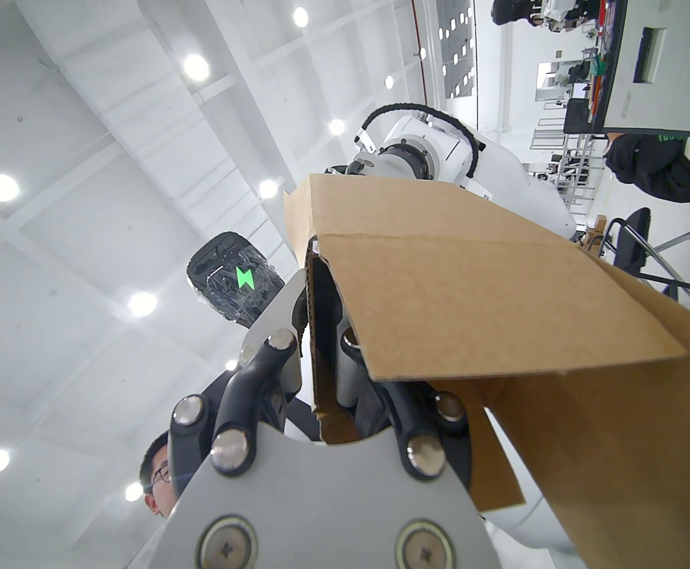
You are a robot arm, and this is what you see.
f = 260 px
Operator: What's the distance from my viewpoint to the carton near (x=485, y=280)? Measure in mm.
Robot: 90 mm.
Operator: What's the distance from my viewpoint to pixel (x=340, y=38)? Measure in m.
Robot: 3.984 m.
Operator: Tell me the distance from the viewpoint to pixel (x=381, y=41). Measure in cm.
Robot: 443.4 cm.
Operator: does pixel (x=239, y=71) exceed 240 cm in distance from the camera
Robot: Yes.
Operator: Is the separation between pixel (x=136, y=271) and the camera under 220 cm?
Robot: No.
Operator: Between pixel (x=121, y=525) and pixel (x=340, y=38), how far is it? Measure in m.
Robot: 8.952 m.
